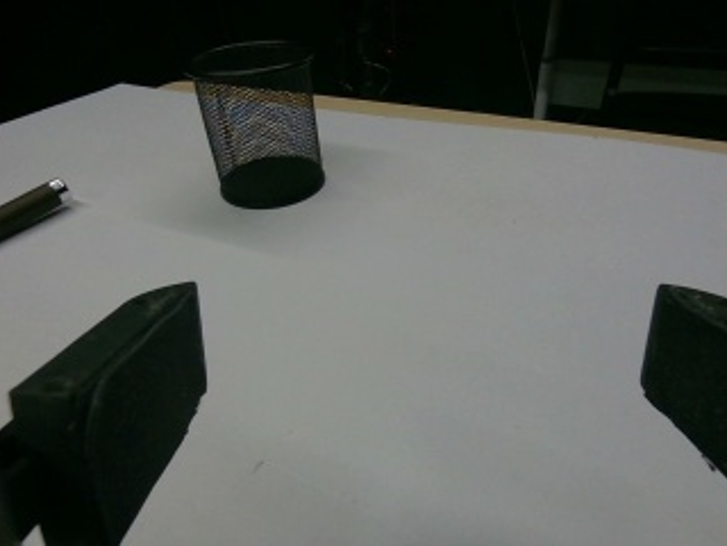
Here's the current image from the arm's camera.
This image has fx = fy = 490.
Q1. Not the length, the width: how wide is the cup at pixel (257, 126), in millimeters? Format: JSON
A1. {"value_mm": 76}

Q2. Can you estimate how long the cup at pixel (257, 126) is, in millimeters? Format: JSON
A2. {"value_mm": 128}

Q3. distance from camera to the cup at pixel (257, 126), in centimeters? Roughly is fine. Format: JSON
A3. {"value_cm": 33}

